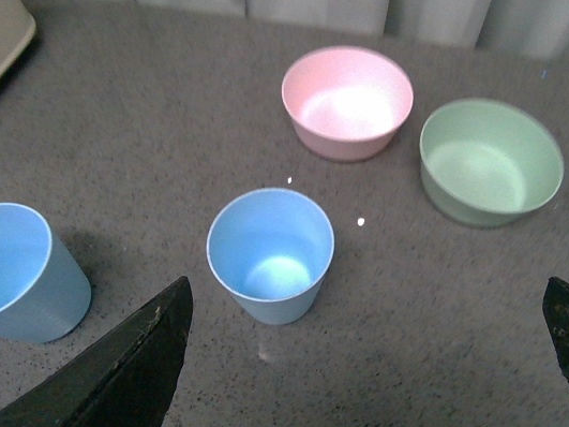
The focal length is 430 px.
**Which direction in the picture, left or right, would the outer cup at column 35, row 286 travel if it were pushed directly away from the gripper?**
left

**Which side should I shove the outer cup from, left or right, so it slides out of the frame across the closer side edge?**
right

